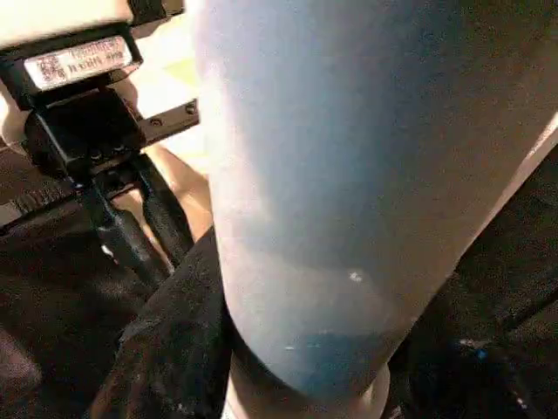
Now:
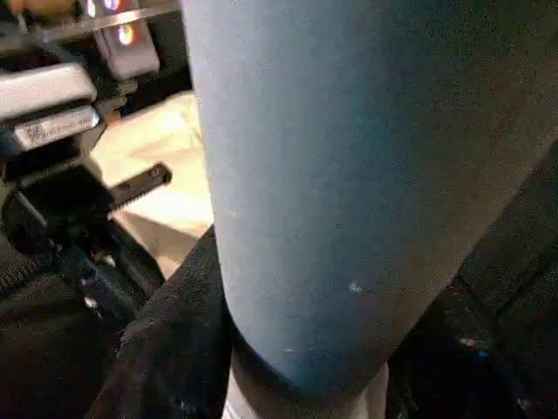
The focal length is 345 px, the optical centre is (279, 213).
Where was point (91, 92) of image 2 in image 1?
[127, 15]
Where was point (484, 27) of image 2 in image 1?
on the gripper
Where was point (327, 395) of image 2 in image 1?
on the gripper
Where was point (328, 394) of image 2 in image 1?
on the gripper
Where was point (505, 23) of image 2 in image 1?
on the gripper
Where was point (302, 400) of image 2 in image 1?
on the gripper
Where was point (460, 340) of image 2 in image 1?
on the gripper
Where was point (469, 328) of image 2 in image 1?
on the gripper
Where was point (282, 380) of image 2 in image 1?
on the gripper
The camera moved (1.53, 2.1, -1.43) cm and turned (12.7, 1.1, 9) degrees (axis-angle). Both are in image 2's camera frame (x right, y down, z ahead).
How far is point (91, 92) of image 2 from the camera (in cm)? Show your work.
Match in image 1: (127, 15)
Lens distortion: small
With the camera's turn undone = (127, 15) rotated by (-12.7, -1.1, -9) degrees = (111, 129)
Shift in y = 129 - 92 = 37 px
Pixels from centre = 129 - 213 = -84 px
Depth = (focal length * move down - pixels from centre * move ahead) / shift = (345 * 2.1 - (-84) * (-1.43)) / 37 = (724.5 - 120.12) / 37 = 604.38 / 37 = 16.3 cm
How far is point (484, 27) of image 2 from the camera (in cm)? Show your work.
Match in image 1: it moves with the camera, so can't triangulate
Depth by eye: about 3.2 cm
